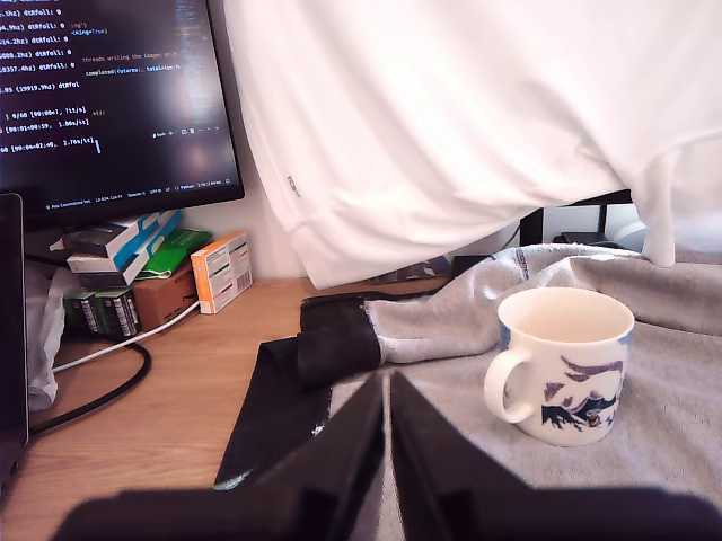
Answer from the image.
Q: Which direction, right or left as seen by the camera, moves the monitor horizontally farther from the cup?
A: left
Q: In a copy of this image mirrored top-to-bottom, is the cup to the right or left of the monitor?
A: right
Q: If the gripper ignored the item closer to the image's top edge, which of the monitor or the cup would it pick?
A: the cup
